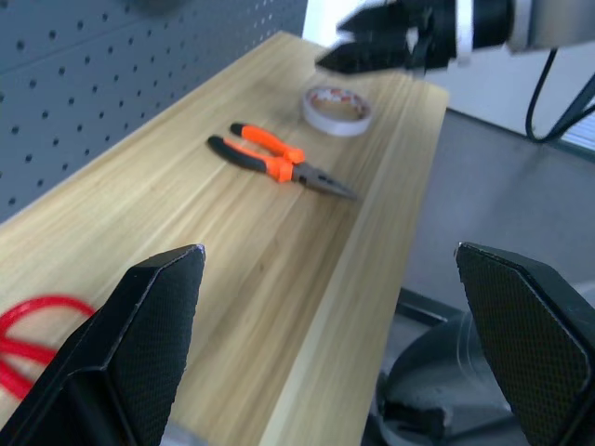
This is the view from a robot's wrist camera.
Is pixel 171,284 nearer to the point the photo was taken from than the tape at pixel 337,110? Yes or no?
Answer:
yes
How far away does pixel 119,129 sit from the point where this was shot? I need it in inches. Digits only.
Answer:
13.6
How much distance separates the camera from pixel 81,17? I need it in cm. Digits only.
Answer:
26.3
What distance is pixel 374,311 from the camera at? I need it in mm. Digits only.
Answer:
281
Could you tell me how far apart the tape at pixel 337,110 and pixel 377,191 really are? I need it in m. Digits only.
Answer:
0.148
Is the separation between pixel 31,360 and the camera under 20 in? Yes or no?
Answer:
yes
